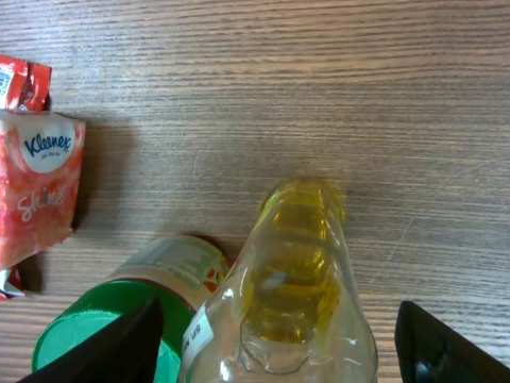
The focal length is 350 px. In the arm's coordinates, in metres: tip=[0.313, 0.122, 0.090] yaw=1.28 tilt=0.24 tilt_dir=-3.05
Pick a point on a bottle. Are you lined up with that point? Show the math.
Bottle: at (277, 330)
Where the gripper would land: (295, 215)
Offset right in the image ~ 0.003 m
Offset up in the image ~ 0.011 m (measured parallel to the ground, though from here the point appears below the landing spot)
Image right, in the arm's axes = (cos(yaw), sin(yaw)) = (cos(1.28), sin(1.28)) = (0.287, 0.958)
Image up, in the arm's axes = (-sin(yaw), cos(yaw)) = (-0.958, 0.287)
Move = offset right * image right + offset up * image up = 0.003 * (0.287, 0.958) + 0.011 * (-0.958, 0.287) = (-0.010, 0.006) m
Target = tip + move = (0.313, 0.122) + (-0.010, 0.006) = (0.303, 0.128) m
Distance to move = sqrt((-0.010)**2 + 0.006**2) = 0.012 m
Lined up (within 0.02 m)? 0.012 < 0.02, so yes
